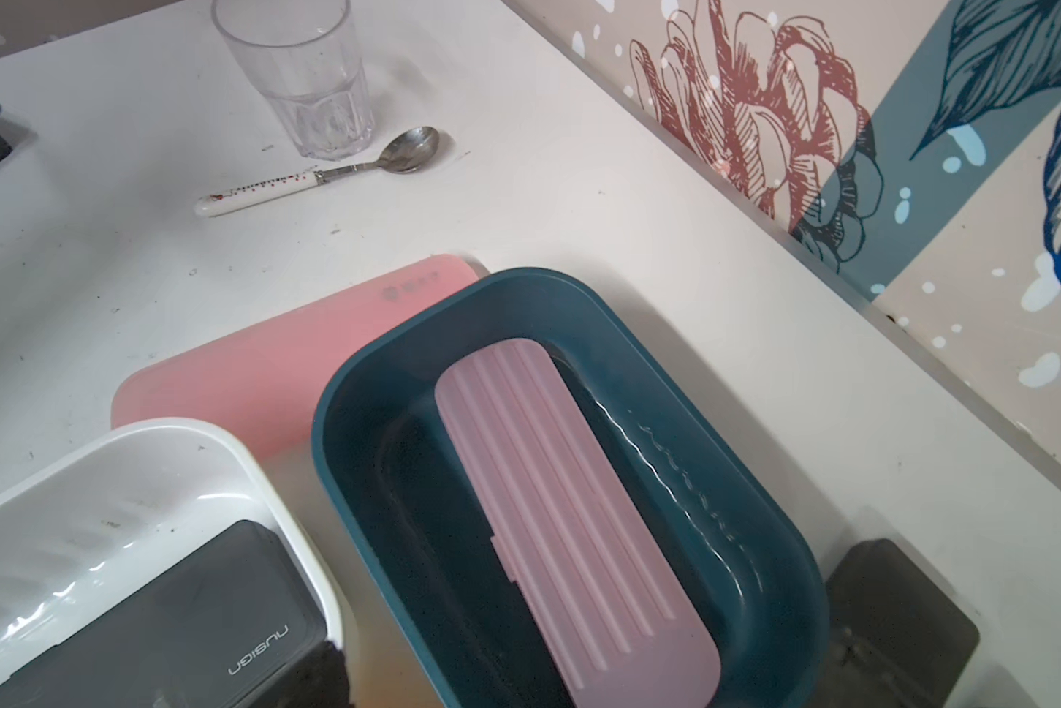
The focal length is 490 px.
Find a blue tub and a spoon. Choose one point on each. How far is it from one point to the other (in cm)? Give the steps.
Blue tub: pixel (736, 551), depth: about 27.8 cm
Spoon: pixel (410, 148), depth: about 39.6 cm
Gap in the image plane: about 34.8 cm
Depth gap = 39.6 - 27.8 = 11.8 cm
Total distance = sqrt(gap in the image plane^2 + depth gap^2) = sqrt(34.8^2 + 11.8^2) = 36.7 cm
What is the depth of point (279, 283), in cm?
33.9
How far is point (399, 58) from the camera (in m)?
0.446
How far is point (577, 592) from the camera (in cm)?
25.2
